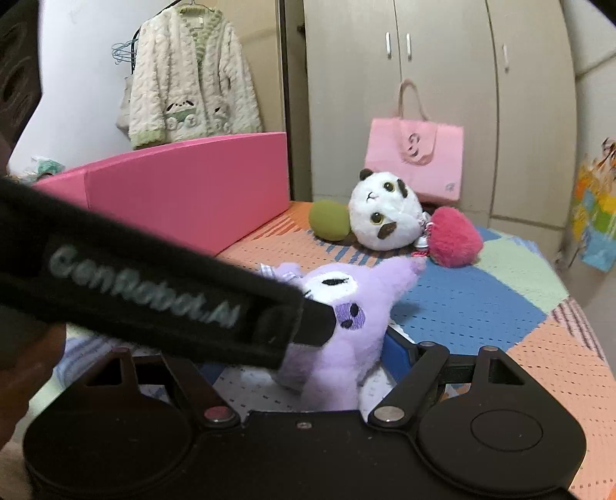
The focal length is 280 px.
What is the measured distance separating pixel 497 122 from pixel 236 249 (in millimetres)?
986

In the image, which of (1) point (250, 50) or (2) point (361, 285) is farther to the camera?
(1) point (250, 50)

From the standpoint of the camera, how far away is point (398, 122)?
83.4 cm

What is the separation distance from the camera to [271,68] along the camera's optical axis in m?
1.049

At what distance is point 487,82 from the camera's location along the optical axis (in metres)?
0.676

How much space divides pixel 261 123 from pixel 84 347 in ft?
3.856

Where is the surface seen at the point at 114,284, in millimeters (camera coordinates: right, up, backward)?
(-28, -2, -36)

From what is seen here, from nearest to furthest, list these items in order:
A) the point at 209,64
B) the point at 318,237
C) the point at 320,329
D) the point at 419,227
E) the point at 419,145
the point at 320,329 < the point at 419,227 < the point at 318,237 < the point at 419,145 < the point at 209,64

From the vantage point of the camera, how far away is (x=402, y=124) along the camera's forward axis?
82.8cm

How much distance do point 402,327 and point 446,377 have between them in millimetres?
88

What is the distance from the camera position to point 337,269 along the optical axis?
157mm

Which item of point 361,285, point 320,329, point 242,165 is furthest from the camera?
point 242,165

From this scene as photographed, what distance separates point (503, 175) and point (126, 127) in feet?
5.756

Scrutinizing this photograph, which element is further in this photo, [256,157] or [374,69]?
[374,69]

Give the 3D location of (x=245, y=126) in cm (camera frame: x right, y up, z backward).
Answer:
(-24.0, 58.3, -106.3)

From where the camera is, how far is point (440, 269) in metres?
0.234

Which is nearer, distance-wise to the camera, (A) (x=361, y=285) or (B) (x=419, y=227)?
(A) (x=361, y=285)

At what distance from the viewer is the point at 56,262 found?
31 millimetres

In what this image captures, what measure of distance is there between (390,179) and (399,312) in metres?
0.129

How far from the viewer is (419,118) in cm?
84.3

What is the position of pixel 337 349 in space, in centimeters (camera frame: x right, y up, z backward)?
(1.4, -3.5, -12.2)

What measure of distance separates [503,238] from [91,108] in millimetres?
1698

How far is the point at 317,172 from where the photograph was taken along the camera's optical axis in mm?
1087
